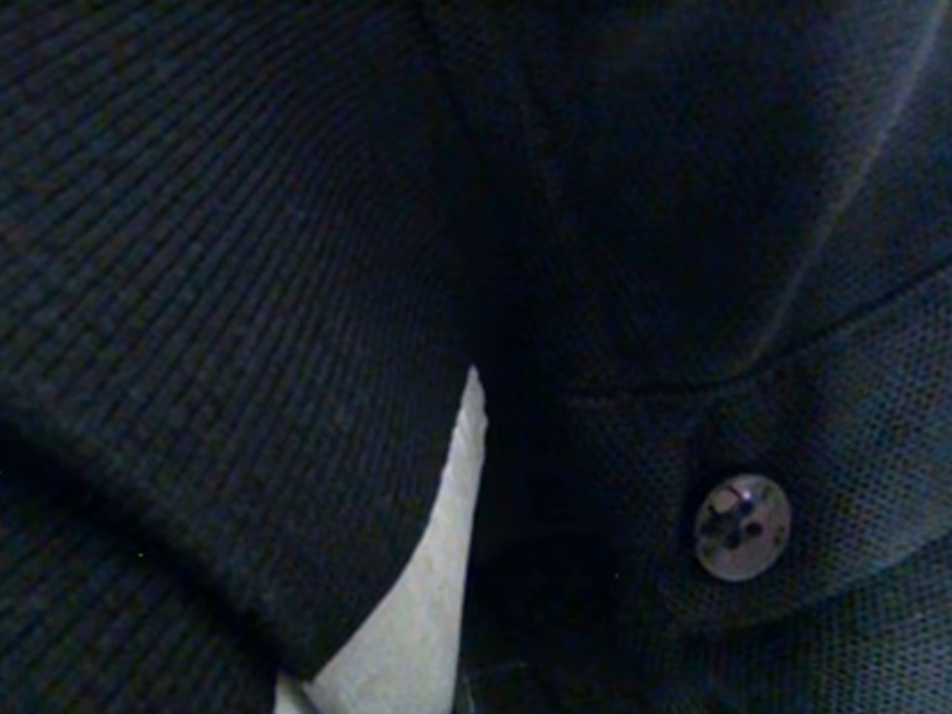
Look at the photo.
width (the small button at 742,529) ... 1.1 cm
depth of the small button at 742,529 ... 9.3 cm
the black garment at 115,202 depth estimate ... 5.8 cm
